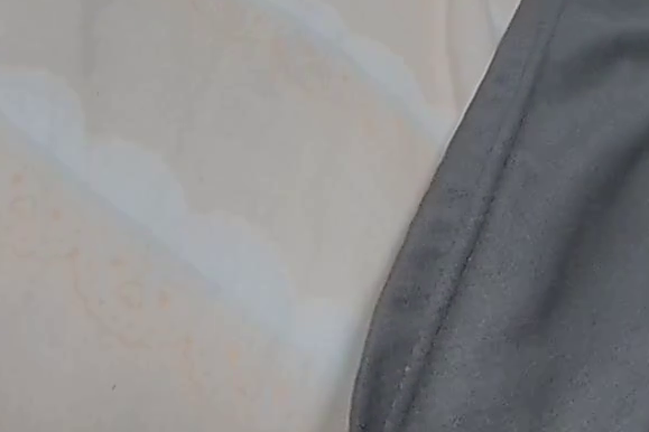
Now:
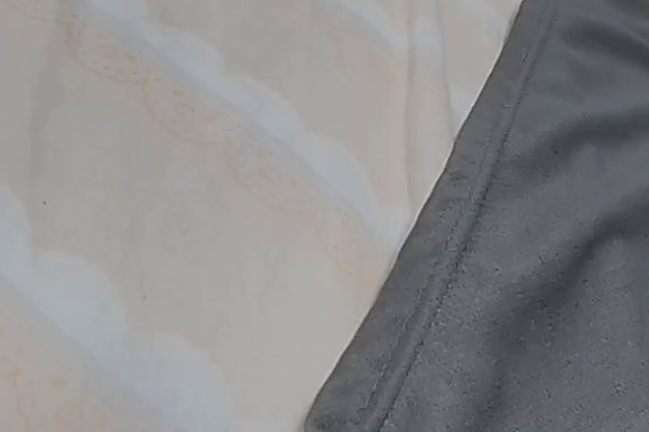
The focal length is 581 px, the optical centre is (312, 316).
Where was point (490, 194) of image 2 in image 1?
[535, 97]
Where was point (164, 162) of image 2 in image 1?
[214, 57]
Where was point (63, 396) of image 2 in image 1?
[122, 275]
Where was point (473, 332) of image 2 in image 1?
[528, 223]
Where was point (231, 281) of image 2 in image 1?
[287, 166]
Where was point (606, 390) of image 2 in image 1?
out of view
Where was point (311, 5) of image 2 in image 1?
out of view
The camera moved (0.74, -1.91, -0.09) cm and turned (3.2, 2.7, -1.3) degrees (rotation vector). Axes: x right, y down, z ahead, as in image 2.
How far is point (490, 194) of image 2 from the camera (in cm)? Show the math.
In image 1: (535, 97)
Lens distortion: too large to triangulate
Depth ≈ 17.6 cm
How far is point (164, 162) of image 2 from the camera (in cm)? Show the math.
In image 1: (214, 57)
Lens distortion: too large to triangulate
Depth ≈ 13.7 cm
